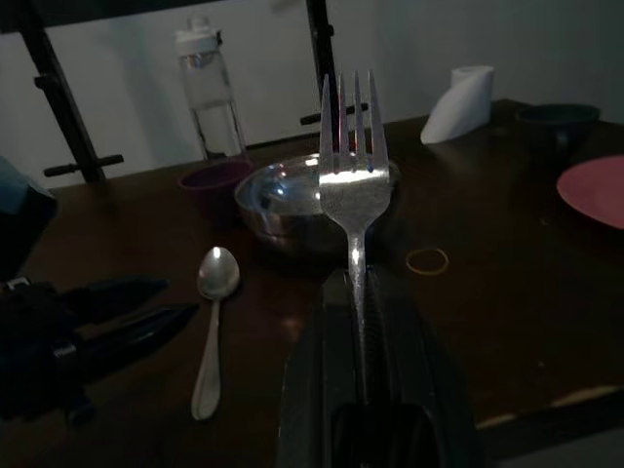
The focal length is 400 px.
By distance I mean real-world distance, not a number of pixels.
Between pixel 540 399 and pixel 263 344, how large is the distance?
0.185 metres

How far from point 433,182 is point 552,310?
271 mm

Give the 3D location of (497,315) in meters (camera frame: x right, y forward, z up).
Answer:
(0.135, 0.289, -0.063)

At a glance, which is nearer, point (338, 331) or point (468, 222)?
point (338, 331)

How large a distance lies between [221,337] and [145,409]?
0.243 feet

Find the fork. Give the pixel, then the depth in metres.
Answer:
(352, 167), 0.129 metres

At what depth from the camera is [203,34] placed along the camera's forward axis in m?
0.579

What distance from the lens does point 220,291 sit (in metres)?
0.370

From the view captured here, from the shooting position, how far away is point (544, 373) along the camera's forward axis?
0.240 meters

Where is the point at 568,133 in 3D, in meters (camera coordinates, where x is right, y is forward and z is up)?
(0.293, 0.454, 0.109)

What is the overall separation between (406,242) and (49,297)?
30.2 centimetres

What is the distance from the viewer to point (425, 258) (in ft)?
1.218

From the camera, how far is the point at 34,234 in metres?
0.214

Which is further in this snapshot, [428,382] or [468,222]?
[468,222]

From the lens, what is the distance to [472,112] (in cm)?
69.1

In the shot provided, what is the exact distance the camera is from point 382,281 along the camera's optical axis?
9.3 centimetres

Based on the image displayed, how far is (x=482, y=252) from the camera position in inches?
14.31

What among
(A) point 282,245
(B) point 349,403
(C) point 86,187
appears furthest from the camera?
(C) point 86,187
